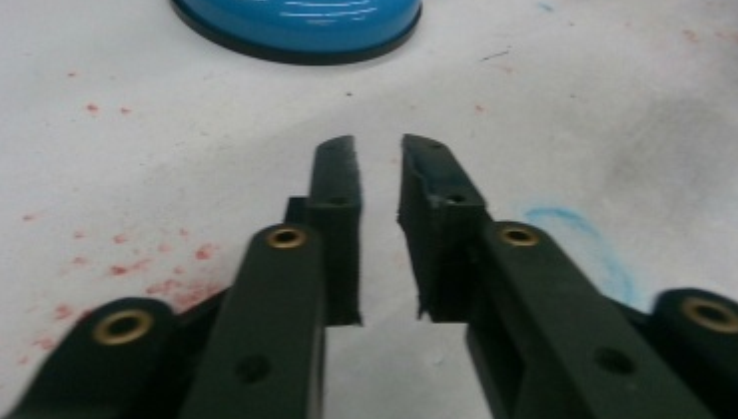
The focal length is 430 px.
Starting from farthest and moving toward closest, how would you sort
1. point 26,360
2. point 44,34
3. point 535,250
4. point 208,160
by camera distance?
point 44,34 > point 208,160 > point 26,360 > point 535,250

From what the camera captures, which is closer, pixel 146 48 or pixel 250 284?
pixel 250 284

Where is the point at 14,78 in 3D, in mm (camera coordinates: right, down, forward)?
(-144, -53, 169)

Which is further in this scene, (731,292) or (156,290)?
(731,292)

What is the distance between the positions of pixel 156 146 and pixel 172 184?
0.067ft

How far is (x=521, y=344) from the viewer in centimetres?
6.5

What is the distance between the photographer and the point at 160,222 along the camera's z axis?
0.469ft

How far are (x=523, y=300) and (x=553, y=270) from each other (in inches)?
0.40

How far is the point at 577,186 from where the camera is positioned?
19.0 cm

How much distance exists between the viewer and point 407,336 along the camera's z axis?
13.5 centimetres

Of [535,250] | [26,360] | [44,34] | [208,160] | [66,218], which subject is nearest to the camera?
[535,250]

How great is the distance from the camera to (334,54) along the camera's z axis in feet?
0.691

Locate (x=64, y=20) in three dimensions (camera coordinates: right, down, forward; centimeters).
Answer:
(-14.4, -8.9, 19.7)

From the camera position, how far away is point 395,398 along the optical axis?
4.87 inches

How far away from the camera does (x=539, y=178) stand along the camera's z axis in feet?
0.619

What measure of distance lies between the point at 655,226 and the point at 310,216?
16.6 cm

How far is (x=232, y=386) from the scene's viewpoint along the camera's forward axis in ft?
0.165

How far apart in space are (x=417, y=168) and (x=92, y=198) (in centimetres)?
11.5

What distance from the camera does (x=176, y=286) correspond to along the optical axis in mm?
131

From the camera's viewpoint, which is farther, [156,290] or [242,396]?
[156,290]

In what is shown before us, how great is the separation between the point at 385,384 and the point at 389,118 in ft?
0.377

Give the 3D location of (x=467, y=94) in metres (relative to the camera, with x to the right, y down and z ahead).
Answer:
(0.049, -0.057, 0.217)

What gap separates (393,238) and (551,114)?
11.8cm
